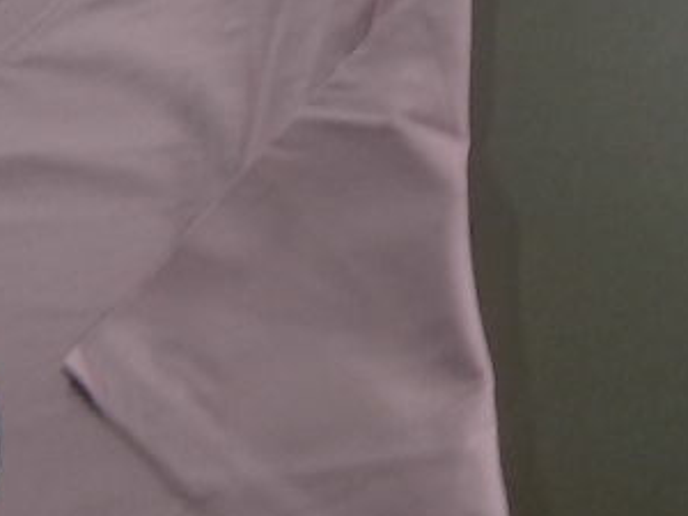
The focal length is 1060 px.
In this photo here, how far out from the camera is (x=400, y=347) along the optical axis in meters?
0.335

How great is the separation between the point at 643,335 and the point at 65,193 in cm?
20.2

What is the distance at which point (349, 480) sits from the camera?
0.331 meters

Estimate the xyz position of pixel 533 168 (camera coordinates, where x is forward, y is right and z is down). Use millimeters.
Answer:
(336, 61, -28)

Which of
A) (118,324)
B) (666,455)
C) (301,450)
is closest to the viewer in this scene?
(666,455)

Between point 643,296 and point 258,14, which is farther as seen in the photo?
point 258,14

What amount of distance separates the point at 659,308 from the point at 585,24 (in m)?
0.098

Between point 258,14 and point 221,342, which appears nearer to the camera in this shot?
point 221,342

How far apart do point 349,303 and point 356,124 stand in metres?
0.061

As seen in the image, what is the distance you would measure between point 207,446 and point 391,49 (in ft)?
0.467

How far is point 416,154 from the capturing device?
34.8cm

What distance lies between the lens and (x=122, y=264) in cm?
36.9

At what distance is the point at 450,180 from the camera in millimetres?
343

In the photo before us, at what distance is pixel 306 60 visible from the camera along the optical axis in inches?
14.45

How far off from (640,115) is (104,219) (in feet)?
0.606

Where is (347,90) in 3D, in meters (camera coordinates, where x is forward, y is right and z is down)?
(0.360, 0.001, -0.057)

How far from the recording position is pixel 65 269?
1.225ft

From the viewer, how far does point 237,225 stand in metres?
0.360

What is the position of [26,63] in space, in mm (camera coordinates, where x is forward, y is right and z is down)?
(398, -116, -72)

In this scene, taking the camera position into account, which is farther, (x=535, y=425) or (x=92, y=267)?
(x=92, y=267)

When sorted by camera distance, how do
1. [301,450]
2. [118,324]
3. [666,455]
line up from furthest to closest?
[118,324]
[301,450]
[666,455]

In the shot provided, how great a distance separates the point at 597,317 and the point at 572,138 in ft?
0.191

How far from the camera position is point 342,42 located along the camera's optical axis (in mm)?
365
